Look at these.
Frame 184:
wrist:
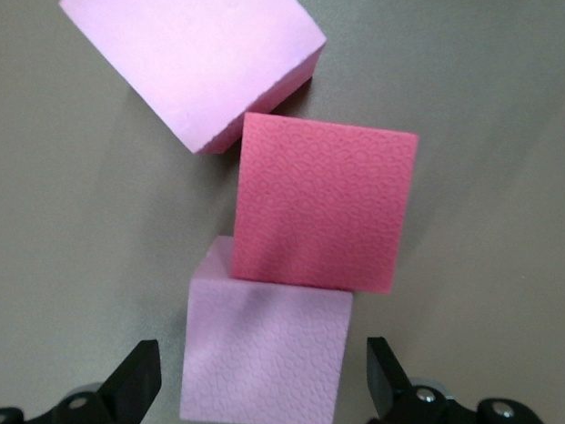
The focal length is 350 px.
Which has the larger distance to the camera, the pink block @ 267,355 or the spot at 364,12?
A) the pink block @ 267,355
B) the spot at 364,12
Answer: B) the spot at 364,12
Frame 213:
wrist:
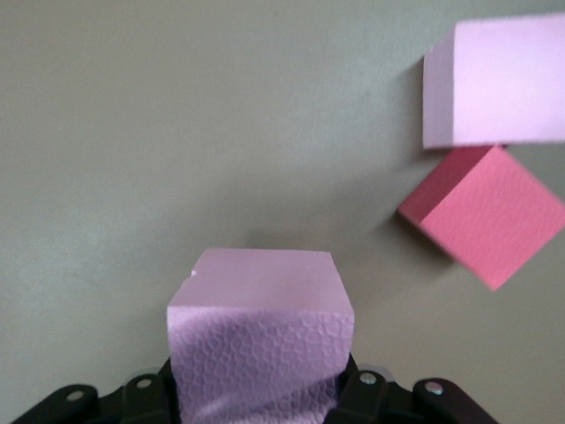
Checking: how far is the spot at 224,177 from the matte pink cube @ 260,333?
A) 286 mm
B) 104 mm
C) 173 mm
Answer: C) 173 mm
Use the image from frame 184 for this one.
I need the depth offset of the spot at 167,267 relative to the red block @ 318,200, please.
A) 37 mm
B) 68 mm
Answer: B) 68 mm
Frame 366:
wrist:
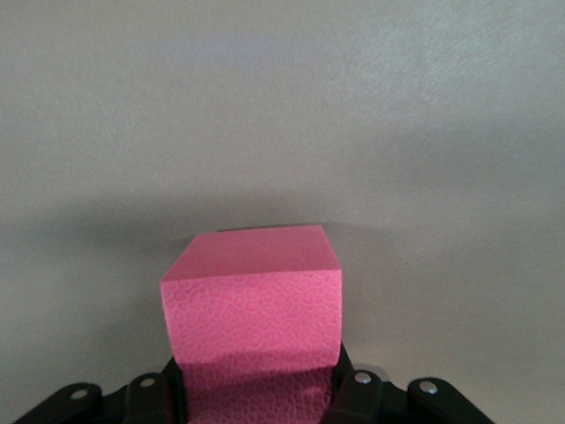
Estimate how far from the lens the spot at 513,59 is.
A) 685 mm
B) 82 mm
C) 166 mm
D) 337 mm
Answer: C) 166 mm
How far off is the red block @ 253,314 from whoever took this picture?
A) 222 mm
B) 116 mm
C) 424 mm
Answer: B) 116 mm
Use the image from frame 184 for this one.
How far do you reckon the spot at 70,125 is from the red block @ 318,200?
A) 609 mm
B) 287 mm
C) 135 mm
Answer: C) 135 mm
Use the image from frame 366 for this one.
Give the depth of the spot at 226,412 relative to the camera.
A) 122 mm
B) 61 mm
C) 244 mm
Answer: A) 122 mm
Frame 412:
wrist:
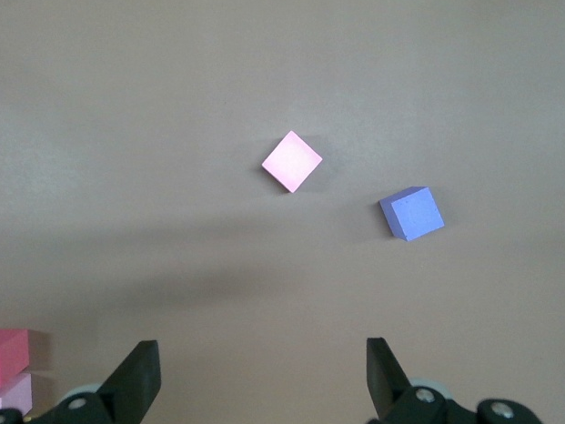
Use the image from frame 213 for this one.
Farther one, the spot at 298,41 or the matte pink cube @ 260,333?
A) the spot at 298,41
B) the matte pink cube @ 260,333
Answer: A) the spot at 298,41
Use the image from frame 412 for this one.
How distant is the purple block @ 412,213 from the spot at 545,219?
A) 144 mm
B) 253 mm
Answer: B) 253 mm
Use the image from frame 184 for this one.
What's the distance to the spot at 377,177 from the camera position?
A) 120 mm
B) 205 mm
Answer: A) 120 mm
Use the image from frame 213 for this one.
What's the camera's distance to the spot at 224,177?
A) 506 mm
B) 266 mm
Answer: B) 266 mm
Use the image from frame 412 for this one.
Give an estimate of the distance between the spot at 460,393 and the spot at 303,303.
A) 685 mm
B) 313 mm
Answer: B) 313 mm
